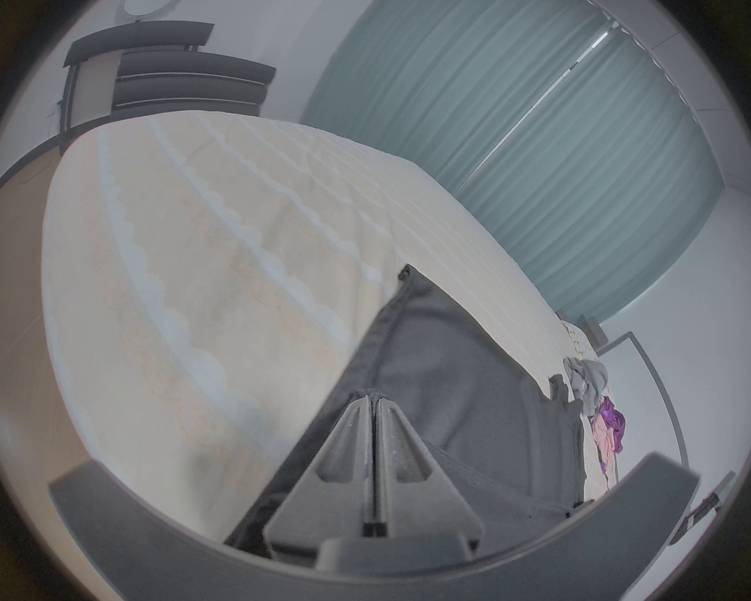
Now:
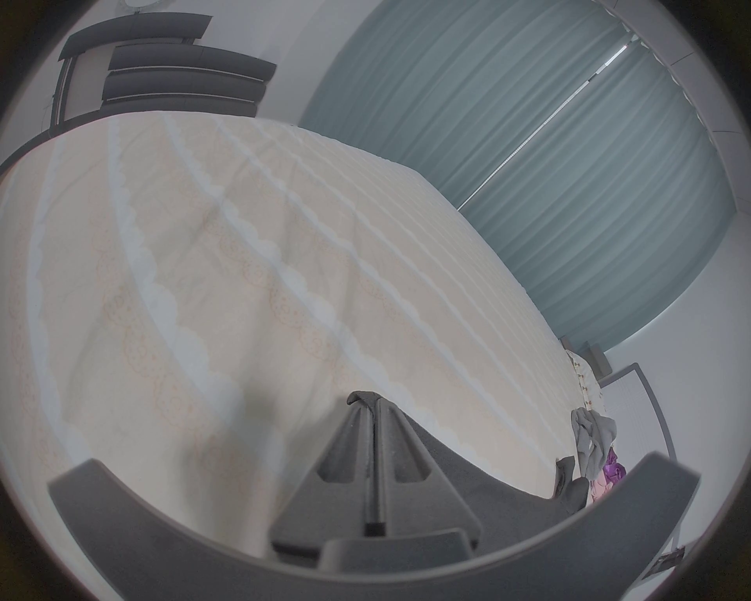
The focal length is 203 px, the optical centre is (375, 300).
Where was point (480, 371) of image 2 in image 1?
[474, 285]
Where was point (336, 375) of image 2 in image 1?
[395, 255]
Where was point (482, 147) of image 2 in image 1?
[473, 136]
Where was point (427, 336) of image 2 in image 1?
[436, 256]
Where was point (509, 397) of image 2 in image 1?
[498, 309]
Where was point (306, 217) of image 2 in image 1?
[358, 188]
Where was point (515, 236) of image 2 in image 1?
[508, 215]
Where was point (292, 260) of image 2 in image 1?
[361, 207]
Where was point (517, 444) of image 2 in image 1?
[508, 337]
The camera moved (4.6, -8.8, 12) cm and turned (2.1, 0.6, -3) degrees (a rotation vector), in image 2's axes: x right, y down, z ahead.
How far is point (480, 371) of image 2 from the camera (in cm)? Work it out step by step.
Same point in image 1: (474, 285)
Lens distortion: too large to triangulate
Estimated depth ≈ 21.3 cm
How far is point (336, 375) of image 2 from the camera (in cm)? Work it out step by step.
Same point in image 1: (395, 255)
Lens distortion: small
With the camera's turn undone = (395, 255) rotated by (-2.1, -0.6, 3) degrees = (395, 264)
Parallax in y = 264 − 375 = -111 px
Pixels from centre = 264 − 300 = -36 px
Depth = (focal length × move down − pixels from centre × move ahead) / parallax = (203 × (-8.8) − (-36) × 12) / (-111) = (-1786.4 − (-432)) / (-111) = -1354.4 / (-111) = 12.2 cm
